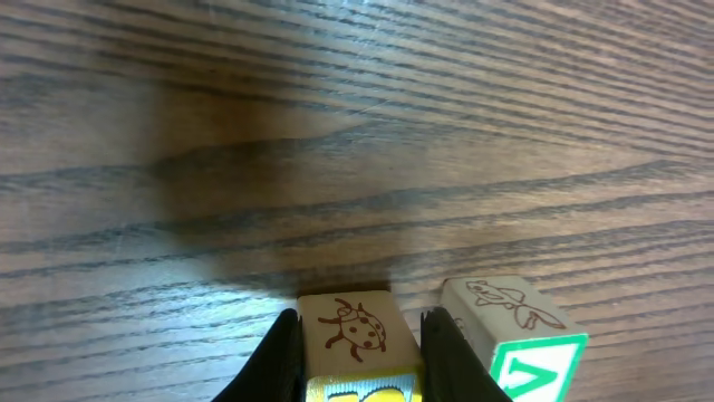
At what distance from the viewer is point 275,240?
9.9 centimetres

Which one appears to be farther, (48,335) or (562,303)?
(562,303)

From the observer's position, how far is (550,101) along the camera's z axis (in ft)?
0.34

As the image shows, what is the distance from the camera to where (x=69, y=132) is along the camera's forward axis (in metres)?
0.08

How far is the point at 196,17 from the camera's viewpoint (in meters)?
0.08

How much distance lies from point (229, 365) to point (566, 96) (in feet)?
0.42

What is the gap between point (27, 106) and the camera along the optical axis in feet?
0.24

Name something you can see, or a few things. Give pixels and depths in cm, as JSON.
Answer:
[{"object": "pale wooden block", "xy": [348, 327], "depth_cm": 9.3}]

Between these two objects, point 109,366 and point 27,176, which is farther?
point 109,366

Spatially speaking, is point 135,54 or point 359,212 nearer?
point 135,54

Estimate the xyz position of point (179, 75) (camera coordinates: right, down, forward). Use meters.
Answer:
(-0.040, -0.028, 0.079)

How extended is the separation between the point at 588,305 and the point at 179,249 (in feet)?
0.48

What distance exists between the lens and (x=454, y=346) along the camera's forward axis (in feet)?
0.24

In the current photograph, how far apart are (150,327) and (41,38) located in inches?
2.87

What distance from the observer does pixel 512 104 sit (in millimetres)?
102

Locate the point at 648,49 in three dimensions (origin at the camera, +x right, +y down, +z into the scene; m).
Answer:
(0.086, -0.045, 0.106)

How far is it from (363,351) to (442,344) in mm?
20

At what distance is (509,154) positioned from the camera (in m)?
0.11
